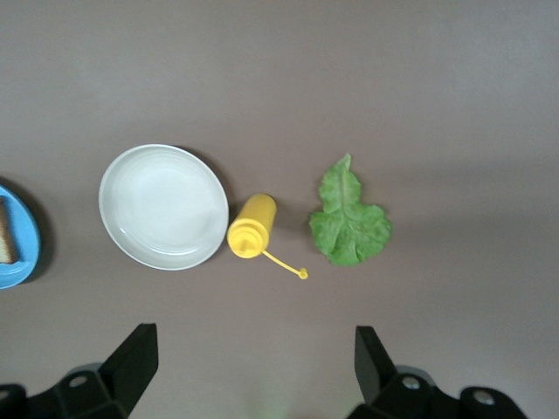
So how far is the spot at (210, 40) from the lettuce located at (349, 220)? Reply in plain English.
It's about 0.322 m.
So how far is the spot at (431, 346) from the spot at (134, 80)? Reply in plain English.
It's about 0.636 m.
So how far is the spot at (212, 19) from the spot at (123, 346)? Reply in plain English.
It's about 0.450 m.
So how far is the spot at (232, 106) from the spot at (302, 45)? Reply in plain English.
It's about 0.127 m.
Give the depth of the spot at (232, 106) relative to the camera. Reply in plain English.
0.483 m from the camera.
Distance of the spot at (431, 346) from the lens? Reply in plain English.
That's 0.577 m.
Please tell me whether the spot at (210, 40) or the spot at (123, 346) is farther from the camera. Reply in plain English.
The spot at (210, 40), it's more distant.
